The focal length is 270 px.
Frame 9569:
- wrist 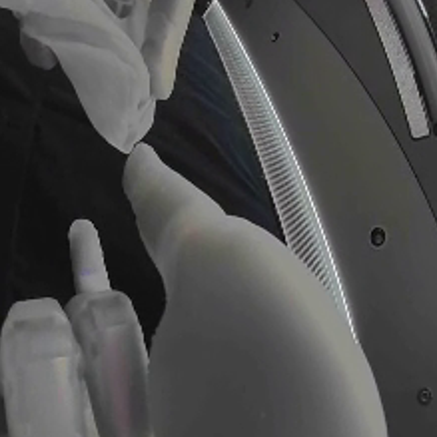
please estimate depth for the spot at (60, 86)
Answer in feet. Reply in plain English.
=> From the lens, the spot at (60, 86) is about 2.6 feet away.
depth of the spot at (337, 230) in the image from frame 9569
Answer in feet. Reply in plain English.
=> The scene depth at the spot at (337, 230) in the image from frame 9569 is 4.7 feet.
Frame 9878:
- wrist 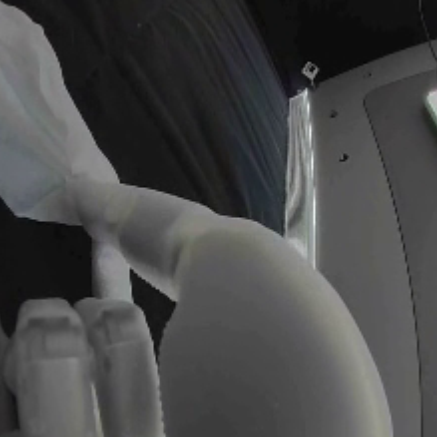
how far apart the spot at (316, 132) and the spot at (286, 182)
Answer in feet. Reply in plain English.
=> The spot at (316, 132) and the spot at (286, 182) sit about 1.7 feet from each other.
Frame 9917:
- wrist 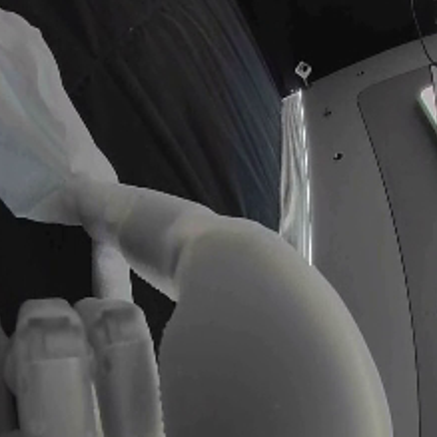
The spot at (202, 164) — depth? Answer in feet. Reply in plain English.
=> The distance between the lens and the spot at (202, 164) is 3.9 feet.
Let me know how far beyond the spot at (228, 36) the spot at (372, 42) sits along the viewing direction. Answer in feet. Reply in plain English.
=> The depth of the spot at (372, 42) exceeds that of the spot at (228, 36) by 1.6 feet.
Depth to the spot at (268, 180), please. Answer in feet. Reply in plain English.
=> From where the picture was taken, the spot at (268, 180) is about 6.4 feet away.
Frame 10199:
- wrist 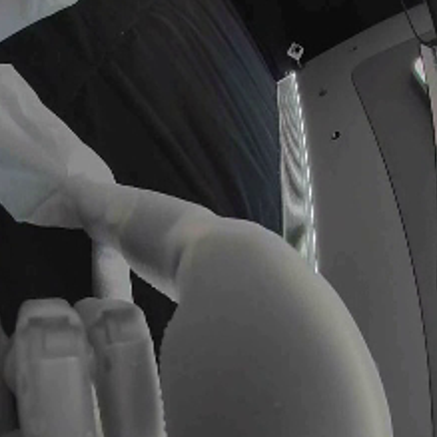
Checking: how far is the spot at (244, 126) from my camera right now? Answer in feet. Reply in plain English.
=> Relative to the camera, the spot at (244, 126) sits at a depth of 5.7 feet.
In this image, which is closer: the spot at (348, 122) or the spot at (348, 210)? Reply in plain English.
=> Depth-wise, of the spot at (348, 122) and the spot at (348, 210), the nearer is the spot at (348, 210).
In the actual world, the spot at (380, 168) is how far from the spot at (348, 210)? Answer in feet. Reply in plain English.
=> In the real scene, the spot at (380, 168) and the spot at (348, 210) are separated by 1.1 feet, point to point.
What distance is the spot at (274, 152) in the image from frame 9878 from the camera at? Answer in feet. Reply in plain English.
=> The distance between the lens and the spot at (274, 152) in the image from frame 9878 is 6.9 feet.
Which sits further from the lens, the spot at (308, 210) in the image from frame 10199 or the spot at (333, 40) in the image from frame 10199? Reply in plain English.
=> Given the spot at (333, 40) in the image from frame 10199 and the spot at (308, 210) in the image from frame 10199, the farther one from the lens is the spot at (333, 40) in the image from frame 10199.
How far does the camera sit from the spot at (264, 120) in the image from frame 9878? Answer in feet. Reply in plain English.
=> The estimated depth of the spot at (264, 120) in the image from frame 9878 from the camera is 6.6 feet.
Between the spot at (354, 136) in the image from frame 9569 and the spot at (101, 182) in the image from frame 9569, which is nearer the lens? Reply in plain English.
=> When the spot at (101, 182) in the image from frame 9569 and the spot at (354, 136) in the image from frame 9569 are compared by distance to the camera, the closer is the spot at (101, 182) in the image from frame 9569.
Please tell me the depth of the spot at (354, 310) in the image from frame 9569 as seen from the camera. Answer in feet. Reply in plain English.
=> Looking through the camera, the spot at (354, 310) in the image from frame 9569 is about 4.2 feet away.
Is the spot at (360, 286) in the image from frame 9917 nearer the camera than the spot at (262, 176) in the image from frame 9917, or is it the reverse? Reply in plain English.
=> In the comparison between the spot at (360, 286) in the image from frame 9917 and the spot at (262, 176) in the image from frame 9917, the closer to the camera is the spot at (360, 286) in the image from frame 9917.
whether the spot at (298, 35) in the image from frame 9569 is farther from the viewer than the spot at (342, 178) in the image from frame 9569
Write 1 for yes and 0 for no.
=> 1
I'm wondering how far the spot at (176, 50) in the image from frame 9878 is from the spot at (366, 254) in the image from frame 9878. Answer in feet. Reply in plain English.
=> The 3D distance between the spot at (366, 254) in the image from frame 9878 and the spot at (176, 50) in the image from frame 9878 comes to 4.4 feet.
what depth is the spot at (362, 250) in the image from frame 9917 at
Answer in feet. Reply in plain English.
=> From where the picture was taken, the spot at (362, 250) in the image from frame 9917 is about 5.0 feet away.
